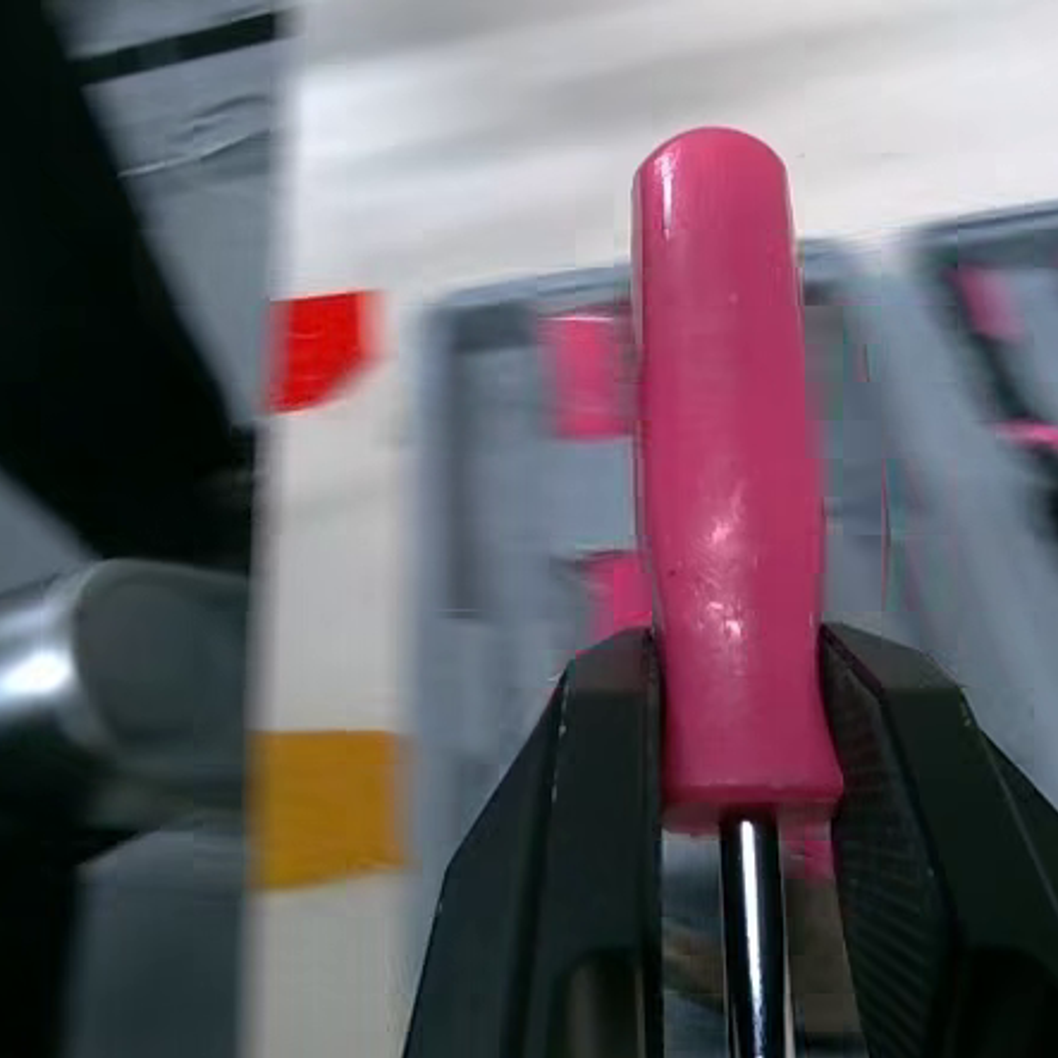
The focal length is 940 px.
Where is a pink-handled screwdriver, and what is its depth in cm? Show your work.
Location: (729, 471)
Edge pixels: (659, 643), (817, 632)
Span in pixels = √((817 - 659)² + (643 - 632)²) = 158 px
Physical span ≈ 1.6 cm
Depth = focal length · physical span / span in pixels = 940 · 1.6 / 158 = 9.5 cm
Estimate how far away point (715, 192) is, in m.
0.111
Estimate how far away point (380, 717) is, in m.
0.209
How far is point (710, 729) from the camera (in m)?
0.086
